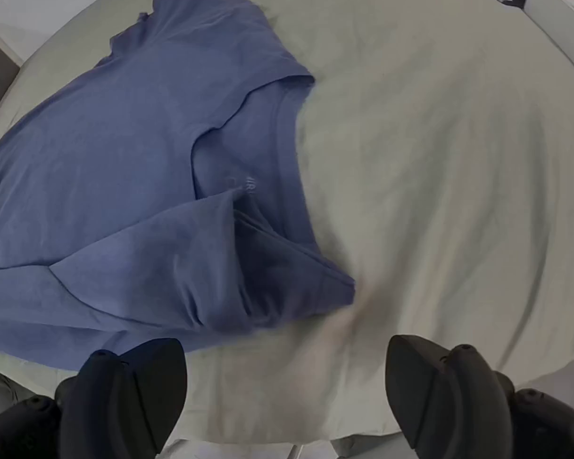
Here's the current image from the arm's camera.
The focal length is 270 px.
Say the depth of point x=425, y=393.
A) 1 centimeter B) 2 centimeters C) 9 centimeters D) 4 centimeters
C)

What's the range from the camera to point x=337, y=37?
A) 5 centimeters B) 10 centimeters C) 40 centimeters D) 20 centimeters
D)

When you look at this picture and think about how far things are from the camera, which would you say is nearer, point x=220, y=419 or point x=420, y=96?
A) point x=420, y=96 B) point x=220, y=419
B)

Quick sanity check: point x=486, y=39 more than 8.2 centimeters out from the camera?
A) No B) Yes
B)

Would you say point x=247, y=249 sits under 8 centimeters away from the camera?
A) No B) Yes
A)

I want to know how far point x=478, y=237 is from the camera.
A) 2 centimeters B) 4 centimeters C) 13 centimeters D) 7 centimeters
C)

